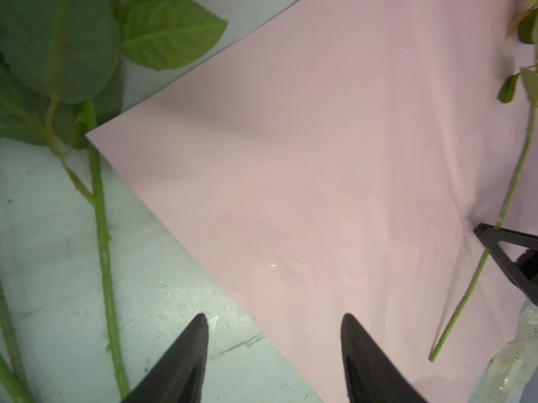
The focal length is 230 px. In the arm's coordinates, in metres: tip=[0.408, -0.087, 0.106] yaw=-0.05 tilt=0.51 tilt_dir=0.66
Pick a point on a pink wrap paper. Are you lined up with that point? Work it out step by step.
Pink wrap paper: pixel (320, 160)
Where the gripper would land: (230, 254)
Offset right in the image ≈ 0.076 m
Offset up in the image ≈ 0.067 m
Image right, in the arm's axes = (cos(yaw), sin(yaw)) = (cos(-0.05), sin(-0.05)) = (0.999, -0.050)
Image up, in the arm's axes = (-sin(yaw), cos(yaw)) = (0.050, 0.999)
Move = offset right × image right + offset up × image up = 0.076 × (0.999, -0.050) + 0.067 × (0.050, 0.999) = (0.079, 0.063) m
New position = tip + move = (0.408, -0.087) + (0.079, 0.063) = (0.487, -0.024) m
Distance to move = √(0.079² + 0.063²) = 0.101 m
Lined up (within 0.02 m)? 0.101 ≥ 0.02, so no
